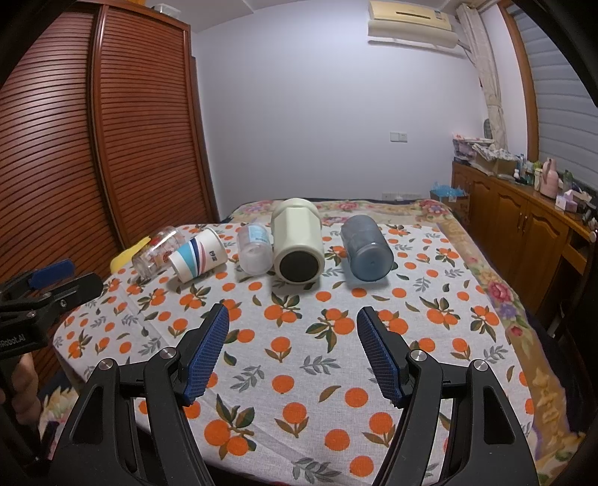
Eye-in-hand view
range to pixel 194,302 - 0.31 m
est. distance pixel 408,207 to pixel 271,54 - 1.92 m
d_depth(pixel 225,143, pixel 271,54) - 0.55 m
depth of pixel 316,338 - 0.24 m
measured depth of pixel 408,207 - 1.31 m
